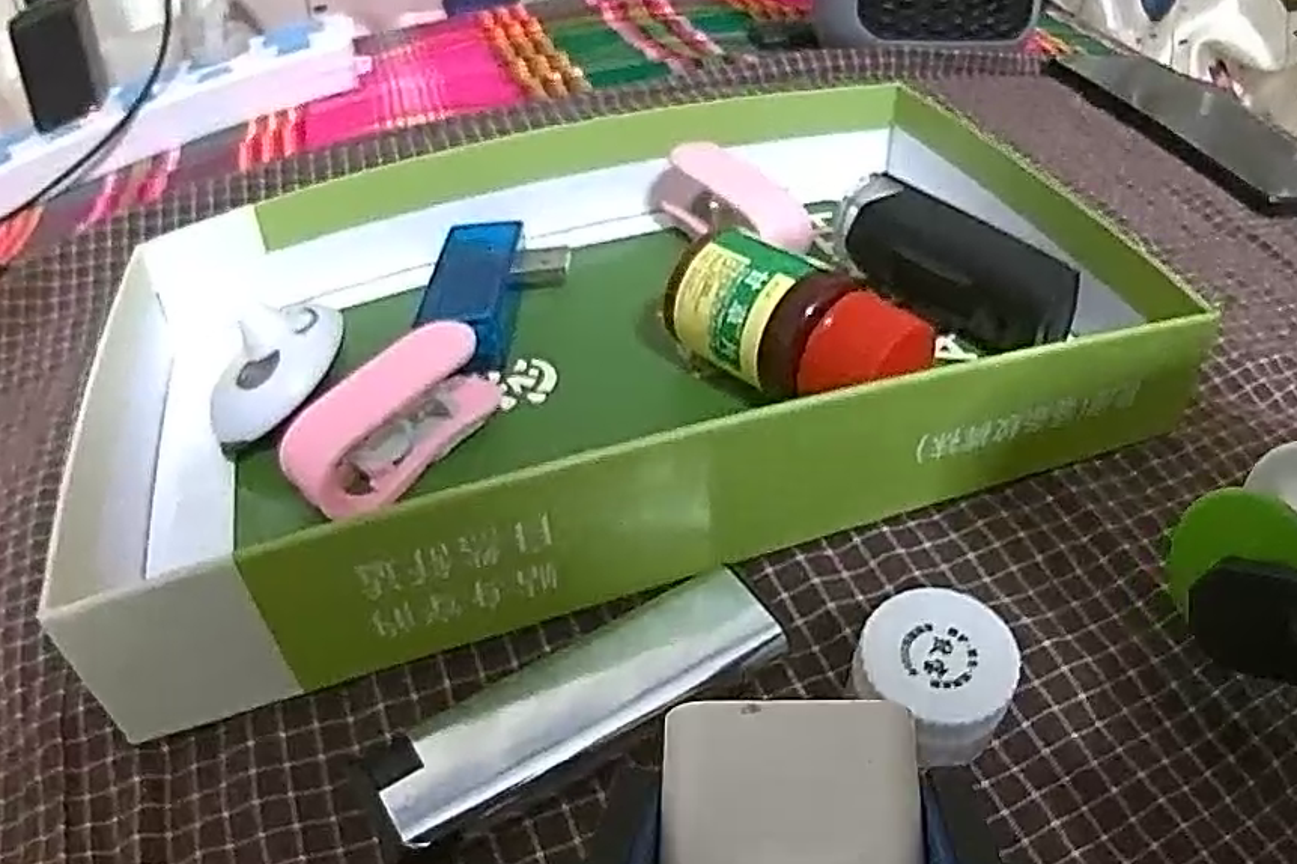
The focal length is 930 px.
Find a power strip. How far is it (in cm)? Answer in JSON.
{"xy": [137, 140], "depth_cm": 32.4}
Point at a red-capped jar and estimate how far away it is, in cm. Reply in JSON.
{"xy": [786, 316], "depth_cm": 18.4}
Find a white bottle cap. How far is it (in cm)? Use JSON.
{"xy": [939, 663], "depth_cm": 14.4}
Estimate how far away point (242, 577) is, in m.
0.125
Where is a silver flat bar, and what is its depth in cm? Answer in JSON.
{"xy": [577, 727], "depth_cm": 14.2}
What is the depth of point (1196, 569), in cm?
15.0
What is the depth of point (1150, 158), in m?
0.336
